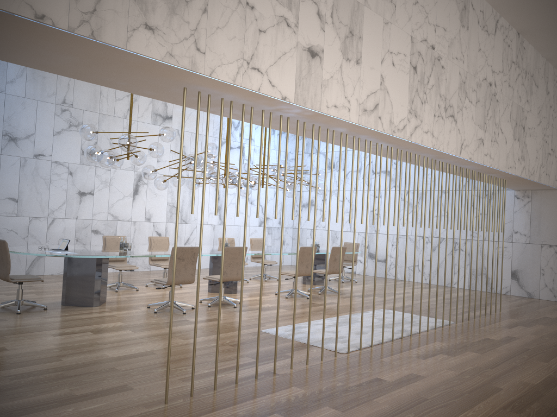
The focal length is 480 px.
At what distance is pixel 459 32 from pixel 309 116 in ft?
11.0

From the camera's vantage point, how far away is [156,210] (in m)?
12.5

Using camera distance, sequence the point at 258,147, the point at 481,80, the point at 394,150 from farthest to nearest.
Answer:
the point at 258,147 > the point at 481,80 > the point at 394,150

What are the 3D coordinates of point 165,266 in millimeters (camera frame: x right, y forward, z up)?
(-2254, 9586, -1151)

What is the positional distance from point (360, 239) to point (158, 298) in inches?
298

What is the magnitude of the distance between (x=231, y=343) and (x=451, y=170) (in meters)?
5.04

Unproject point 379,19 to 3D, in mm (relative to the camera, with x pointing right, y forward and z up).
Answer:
(1106, 5258, 2060)

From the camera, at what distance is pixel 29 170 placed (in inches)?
402

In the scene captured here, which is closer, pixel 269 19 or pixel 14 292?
pixel 269 19

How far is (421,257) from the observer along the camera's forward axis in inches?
513

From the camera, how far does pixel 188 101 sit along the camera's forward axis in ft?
14.5

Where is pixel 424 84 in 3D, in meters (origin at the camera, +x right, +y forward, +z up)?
(1.81, 6.01, 1.54)

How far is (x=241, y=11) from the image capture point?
3.81 m

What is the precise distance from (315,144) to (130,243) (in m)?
9.03

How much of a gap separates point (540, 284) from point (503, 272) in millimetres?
823

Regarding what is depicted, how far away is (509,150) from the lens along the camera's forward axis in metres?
8.30

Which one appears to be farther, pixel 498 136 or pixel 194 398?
pixel 498 136

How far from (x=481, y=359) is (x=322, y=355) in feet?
6.22

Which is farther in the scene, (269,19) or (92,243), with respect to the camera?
(92,243)

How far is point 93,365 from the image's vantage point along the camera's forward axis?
453 centimetres

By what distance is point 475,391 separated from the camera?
4369mm

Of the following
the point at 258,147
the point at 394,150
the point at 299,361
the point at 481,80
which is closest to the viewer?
the point at 299,361

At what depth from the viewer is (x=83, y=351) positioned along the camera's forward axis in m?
4.95
